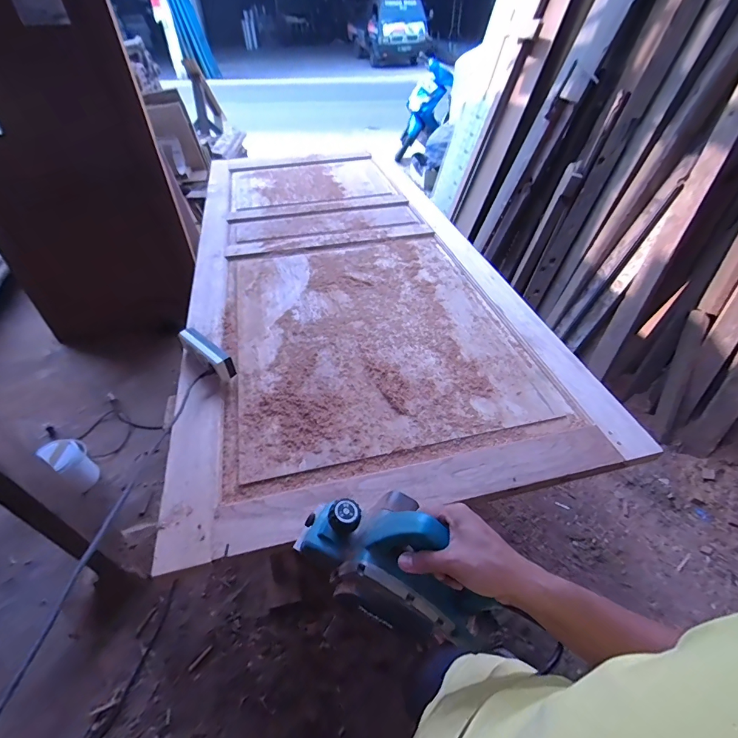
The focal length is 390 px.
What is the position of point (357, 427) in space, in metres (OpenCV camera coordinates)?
(-0.026, 0.128, 0.847)

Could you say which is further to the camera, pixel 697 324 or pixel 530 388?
pixel 697 324

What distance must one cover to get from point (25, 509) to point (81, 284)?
160.4cm

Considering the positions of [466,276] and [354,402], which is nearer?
[354,402]

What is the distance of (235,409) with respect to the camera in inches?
34.77

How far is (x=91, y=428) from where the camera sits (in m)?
1.950

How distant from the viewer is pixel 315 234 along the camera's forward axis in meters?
1.515

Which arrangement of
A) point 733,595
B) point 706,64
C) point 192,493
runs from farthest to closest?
point 706,64 > point 733,595 > point 192,493

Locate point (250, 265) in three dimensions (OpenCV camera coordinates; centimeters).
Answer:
(-41.5, -36.2, 135.4)

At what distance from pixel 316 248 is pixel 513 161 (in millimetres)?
1679

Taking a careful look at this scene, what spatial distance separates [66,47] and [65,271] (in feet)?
3.437

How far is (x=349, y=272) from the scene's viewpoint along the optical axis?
1312mm

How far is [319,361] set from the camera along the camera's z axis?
99.7cm

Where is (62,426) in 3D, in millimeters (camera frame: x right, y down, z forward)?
(-1514, 287, 1915)

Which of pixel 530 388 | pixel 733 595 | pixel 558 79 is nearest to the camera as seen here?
pixel 530 388

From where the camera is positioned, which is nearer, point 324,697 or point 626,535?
point 324,697

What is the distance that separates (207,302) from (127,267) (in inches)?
56.71

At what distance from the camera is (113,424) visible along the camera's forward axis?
1979 millimetres

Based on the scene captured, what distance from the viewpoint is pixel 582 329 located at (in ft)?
6.304

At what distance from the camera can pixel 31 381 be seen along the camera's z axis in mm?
2102

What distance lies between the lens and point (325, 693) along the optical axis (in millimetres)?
1124

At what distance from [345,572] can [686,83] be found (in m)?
2.357

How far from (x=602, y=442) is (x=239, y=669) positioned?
1.263 meters
